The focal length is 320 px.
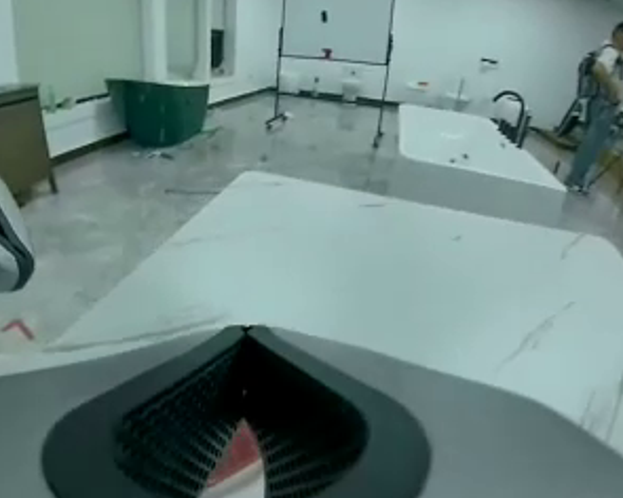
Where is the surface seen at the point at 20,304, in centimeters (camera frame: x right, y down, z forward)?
(-122.6, 31.8, 105.7)

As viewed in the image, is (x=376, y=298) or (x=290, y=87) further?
(x=290, y=87)

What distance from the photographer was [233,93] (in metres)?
4.630

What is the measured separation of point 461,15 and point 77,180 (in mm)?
5934

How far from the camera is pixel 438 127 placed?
247.1 centimetres

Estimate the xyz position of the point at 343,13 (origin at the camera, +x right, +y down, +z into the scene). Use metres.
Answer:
(0.422, -2.424, 2.761)

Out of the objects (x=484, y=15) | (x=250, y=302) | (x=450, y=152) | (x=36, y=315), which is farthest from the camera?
(x=484, y=15)

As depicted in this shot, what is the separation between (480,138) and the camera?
7.093ft

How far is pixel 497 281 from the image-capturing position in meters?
0.421

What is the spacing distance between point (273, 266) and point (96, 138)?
3070 mm

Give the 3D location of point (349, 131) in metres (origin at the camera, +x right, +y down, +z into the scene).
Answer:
(0.510, -1.451, 3.825)

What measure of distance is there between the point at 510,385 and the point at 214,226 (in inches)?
15.67

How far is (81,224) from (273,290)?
1.805m

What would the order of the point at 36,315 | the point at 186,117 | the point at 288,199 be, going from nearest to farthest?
the point at 288,199, the point at 36,315, the point at 186,117

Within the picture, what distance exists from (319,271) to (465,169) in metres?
1.198

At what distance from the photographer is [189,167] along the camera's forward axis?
96.53 inches

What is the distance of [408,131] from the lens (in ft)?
5.859

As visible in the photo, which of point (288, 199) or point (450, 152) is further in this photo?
point (450, 152)

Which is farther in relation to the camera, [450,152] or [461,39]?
[461,39]

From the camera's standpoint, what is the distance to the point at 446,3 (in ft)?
13.593

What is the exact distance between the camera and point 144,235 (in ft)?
5.402

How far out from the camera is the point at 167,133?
8.872ft

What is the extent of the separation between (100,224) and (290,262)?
68.37 inches
